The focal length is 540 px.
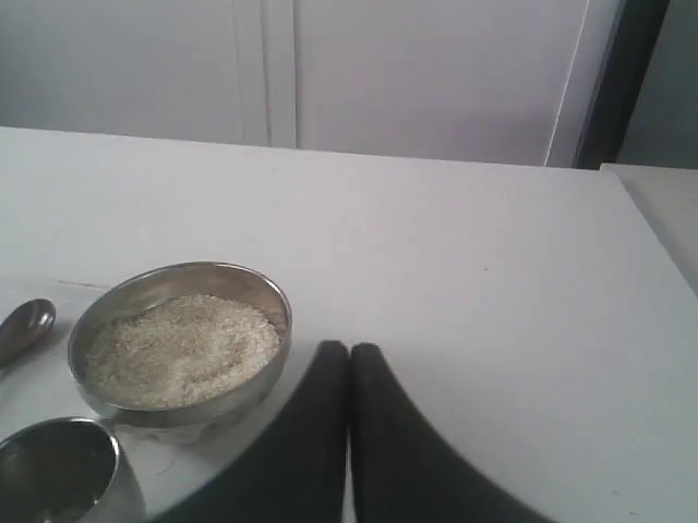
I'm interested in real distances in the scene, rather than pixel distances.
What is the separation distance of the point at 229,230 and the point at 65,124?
0.702 metres

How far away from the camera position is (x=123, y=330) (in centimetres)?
36.5

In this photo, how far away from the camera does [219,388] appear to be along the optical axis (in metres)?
0.330

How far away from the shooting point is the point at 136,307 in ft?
1.235

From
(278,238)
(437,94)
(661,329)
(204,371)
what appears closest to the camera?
(204,371)

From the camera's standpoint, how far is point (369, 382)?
9.6 centimetres

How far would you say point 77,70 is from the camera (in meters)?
1.019

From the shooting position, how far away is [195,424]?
0.321m

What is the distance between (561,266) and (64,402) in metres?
0.451

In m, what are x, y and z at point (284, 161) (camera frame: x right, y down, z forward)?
(-0.086, -0.103, 0.727)

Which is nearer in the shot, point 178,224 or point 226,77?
point 178,224

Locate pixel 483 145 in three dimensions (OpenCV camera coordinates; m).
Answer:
(0.257, -0.174, 1.016)

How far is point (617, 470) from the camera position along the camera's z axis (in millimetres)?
353

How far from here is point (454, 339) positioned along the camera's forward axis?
0.450 m

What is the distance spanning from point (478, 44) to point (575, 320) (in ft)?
1.982

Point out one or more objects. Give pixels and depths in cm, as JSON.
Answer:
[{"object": "bowl", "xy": [219, 405], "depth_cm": 31.4}, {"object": "rice", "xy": [180, 349], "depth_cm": 35.9}, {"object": "cup", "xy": [60, 469], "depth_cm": 30.5}]

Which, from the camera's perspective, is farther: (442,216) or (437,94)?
(437,94)

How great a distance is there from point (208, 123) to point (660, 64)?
0.830 metres
